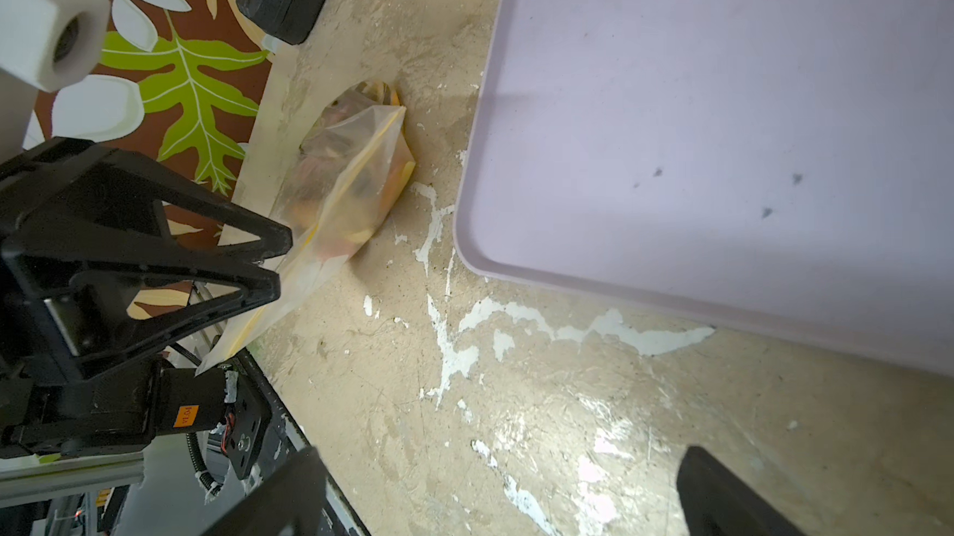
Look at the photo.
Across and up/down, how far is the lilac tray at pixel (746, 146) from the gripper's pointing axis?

3.9 inches to the right and 2.3 inches up

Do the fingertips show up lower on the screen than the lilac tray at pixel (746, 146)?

yes

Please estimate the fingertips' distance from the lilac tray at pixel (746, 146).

5.8 inches

